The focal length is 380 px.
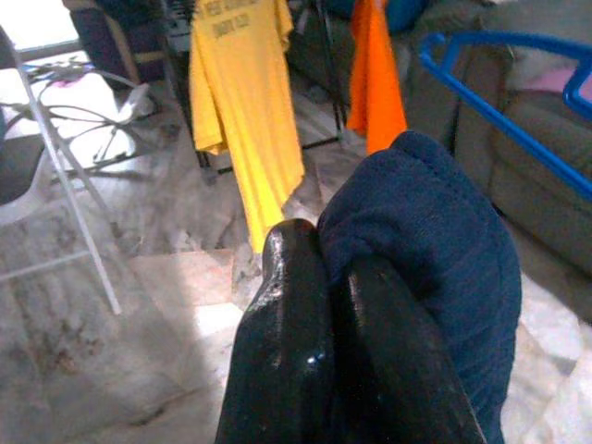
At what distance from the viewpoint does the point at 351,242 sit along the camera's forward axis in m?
0.08

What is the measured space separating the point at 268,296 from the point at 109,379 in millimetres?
980

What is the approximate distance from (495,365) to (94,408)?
0.97 m

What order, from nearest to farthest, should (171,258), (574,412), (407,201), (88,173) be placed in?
(407,201)
(574,412)
(171,258)
(88,173)

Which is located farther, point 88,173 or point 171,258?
point 88,173

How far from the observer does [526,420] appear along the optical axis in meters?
0.78

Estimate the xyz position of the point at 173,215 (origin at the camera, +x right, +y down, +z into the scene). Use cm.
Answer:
(-41.2, -2.1, 124.7)

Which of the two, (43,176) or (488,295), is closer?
(488,295)

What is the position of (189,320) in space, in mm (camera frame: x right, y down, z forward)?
(-280, 254, 969)

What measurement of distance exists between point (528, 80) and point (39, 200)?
115.7 cm

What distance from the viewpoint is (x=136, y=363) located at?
0.89 m

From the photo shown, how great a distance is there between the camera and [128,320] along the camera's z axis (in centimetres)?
97.4

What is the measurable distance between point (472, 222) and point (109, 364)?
1.00 m

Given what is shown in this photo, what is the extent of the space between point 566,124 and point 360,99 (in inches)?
18.77

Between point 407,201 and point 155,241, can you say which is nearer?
point 407,201

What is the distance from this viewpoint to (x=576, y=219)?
904 millimetres

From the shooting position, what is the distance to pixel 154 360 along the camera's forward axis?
35.41 inches

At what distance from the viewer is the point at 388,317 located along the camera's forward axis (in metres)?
0.06

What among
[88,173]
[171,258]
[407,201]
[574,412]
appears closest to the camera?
[407,201]

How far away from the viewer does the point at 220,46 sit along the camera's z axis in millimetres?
723

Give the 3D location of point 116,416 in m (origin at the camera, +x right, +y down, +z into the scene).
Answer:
(-0.398, 0.428, 0.820)

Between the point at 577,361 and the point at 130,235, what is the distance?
4.115 ft

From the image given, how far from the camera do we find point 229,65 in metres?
0.75
